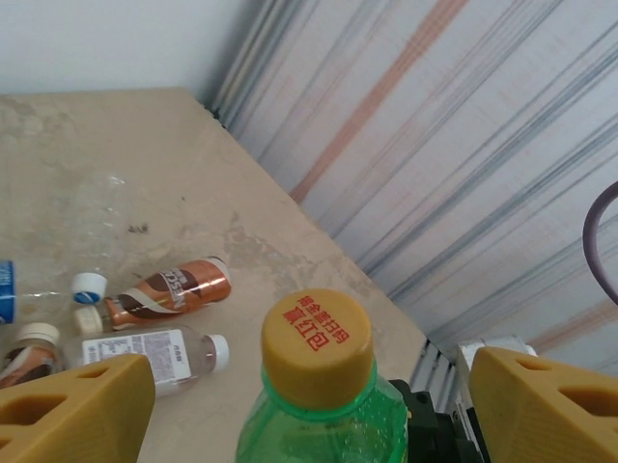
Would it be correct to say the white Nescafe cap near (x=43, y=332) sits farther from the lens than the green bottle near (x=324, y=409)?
Yes
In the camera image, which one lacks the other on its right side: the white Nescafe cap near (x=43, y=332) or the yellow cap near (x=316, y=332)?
The yellow cap
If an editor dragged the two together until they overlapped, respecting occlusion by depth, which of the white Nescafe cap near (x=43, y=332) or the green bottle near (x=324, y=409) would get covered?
The white Nescafe cap
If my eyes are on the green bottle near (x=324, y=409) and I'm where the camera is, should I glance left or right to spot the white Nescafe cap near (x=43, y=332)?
Left
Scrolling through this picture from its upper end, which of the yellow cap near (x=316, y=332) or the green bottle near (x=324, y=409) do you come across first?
The yellow cap
